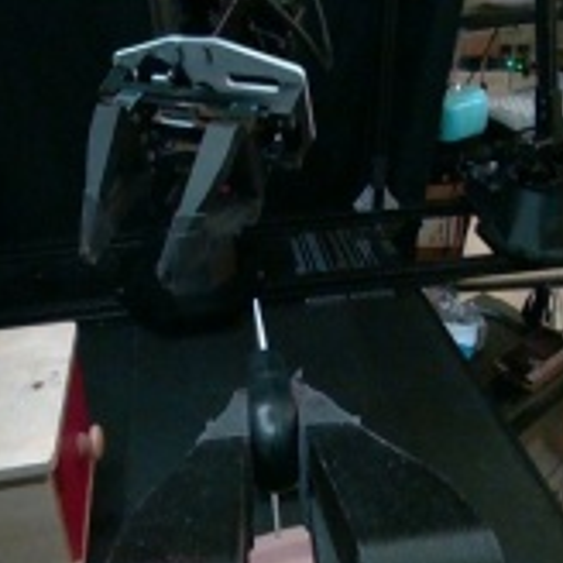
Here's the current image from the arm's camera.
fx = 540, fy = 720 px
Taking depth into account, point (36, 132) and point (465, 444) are 66.1 centimetres apart.
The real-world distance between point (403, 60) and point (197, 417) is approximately 55.1 centimetres.
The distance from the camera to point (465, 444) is 52.8 centimetres.
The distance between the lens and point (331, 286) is 72.7 centimetres.
